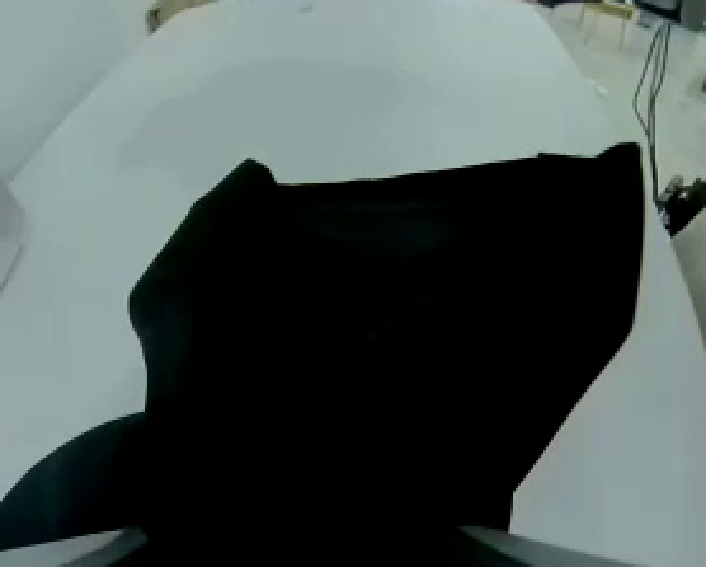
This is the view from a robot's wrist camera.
Depth of the surface at (90, 555) from the viewer?
a. 9 centimetres b. 5 centimetres
-> b
How far off is the surface at (519, 49) from whoever took this picture?
a. 74 centimetres b. 23 centimetres c. 42 centimetres d. 133 centimetres
-> c
Tell me how far it is between the surface at (519, 49) and the surface at (100, 369).
a. 232 centimetres b. 110 centimetres c. 52 centimetres
-> c
Estimate the distance that separates the surface at (146, 16) and the surface at (90, 555).
a. 496 centimetres b. 50 centimetres c. 107 centimetres d. 231 centimetres
-> c
So how far away from us is the surface at (618, 64) in this picture?
a. 255 centimetres b. 545 centimetres
-> a
Can you tell how far the surface at (196, 69) is from the camera?
a. 42 centimetres b. 84 centimetres
-> a
Camera distance of the surface at (146, 16)?
a. 75 centimetres b. 22 centimetres c. 40 centimetres
-> a
